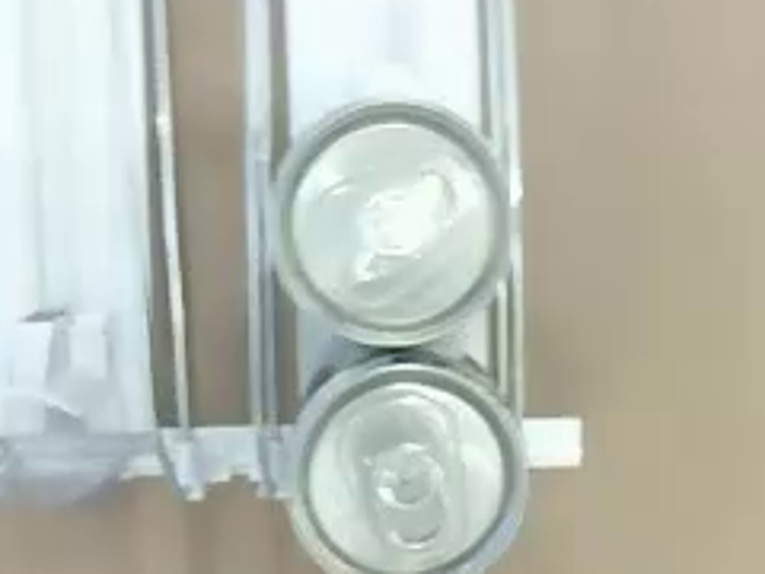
Along the camera's viewing axis, the can at (390, 192) is 10 inches out.
The can at (390, 192) is approximately 2 inches in width.
